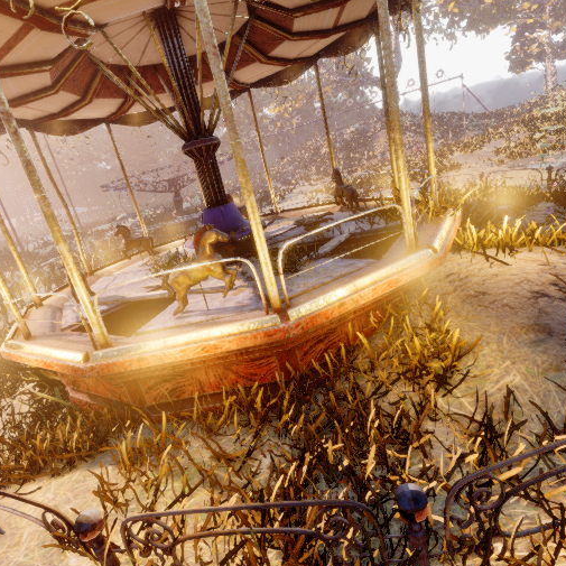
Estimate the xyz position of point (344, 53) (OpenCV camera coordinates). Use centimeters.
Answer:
(128, -488, 780)

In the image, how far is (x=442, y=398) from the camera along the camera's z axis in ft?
11.6

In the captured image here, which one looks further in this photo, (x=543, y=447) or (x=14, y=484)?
(x=14, y=484)

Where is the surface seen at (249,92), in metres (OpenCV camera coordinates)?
(-0.91, -4.96, 9.36)

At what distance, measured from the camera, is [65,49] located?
187 inches

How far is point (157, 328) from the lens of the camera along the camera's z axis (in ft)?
13.5

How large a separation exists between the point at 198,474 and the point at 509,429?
2648 mm

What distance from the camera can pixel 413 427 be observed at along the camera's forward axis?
2.89m

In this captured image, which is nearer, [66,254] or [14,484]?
[66,254]

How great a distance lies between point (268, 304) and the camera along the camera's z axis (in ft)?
14.1

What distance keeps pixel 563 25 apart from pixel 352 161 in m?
41.1

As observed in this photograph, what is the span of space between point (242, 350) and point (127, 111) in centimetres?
707

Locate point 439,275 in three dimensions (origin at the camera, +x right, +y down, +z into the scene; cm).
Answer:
(203, -10, 486)

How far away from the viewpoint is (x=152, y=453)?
3649 mm

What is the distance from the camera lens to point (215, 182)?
6502mm

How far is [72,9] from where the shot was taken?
8.64ft

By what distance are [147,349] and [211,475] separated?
1.31 m

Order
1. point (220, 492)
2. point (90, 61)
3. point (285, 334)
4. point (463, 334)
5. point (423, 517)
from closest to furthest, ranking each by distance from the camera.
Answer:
point (423, 517)
point (220, 492)
point (285, 334)
point (463, 334)
point (90, 61)

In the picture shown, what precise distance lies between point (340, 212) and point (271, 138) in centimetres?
7541

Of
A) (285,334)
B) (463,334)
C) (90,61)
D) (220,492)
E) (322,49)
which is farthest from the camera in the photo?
(322,49)

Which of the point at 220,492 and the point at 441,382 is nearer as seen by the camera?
the point at 220,492

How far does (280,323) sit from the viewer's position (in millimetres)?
3377

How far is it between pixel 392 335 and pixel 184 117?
5.07m
